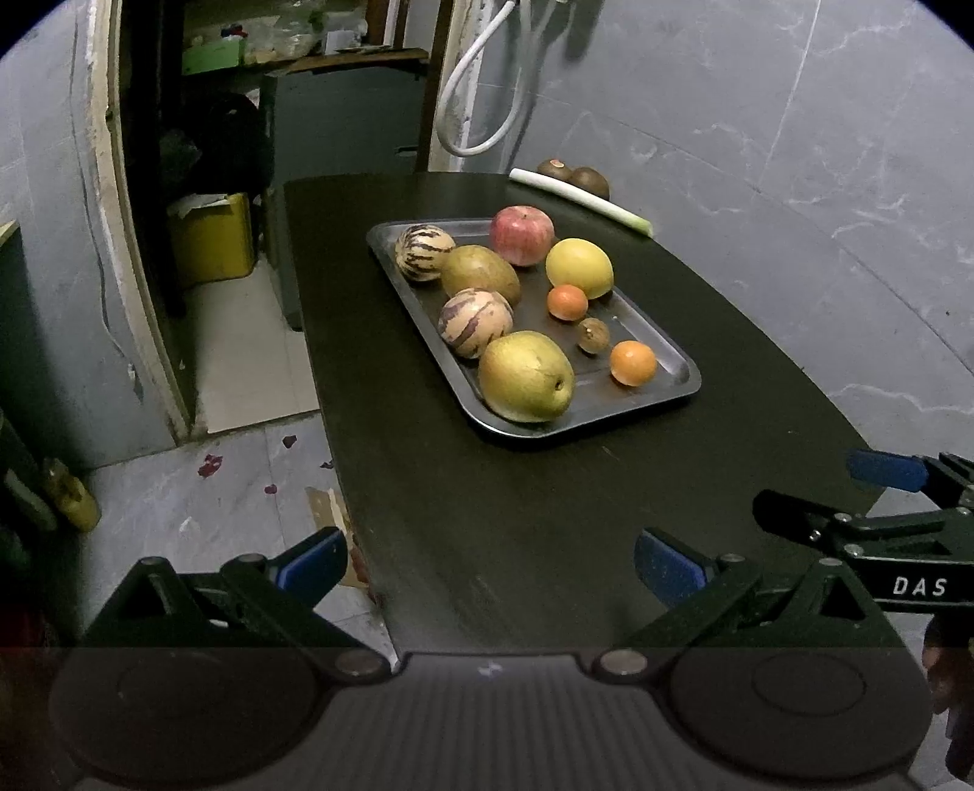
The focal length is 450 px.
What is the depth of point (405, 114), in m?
1.032
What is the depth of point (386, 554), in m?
0.208
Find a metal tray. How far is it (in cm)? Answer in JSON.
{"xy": [682, 390], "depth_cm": 32.2}
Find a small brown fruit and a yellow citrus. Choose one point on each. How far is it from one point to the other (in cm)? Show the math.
Small brown fruit: at (592, 335), depth ≈ 33.4 cm
Yellow citrus: at (579, 268), depth ≈ 37.2 cm
Gap across the image ≈ 6.6 cm
Depth gap = 37.2 - 33.4 = 3.8 cm
Total distance = √(gap across the image² + depth gap²) = √(6.6² + 3.8²) = 7.6 cm
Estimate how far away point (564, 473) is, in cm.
26.6
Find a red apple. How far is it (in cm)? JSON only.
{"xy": [522, 235], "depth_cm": 39.4}
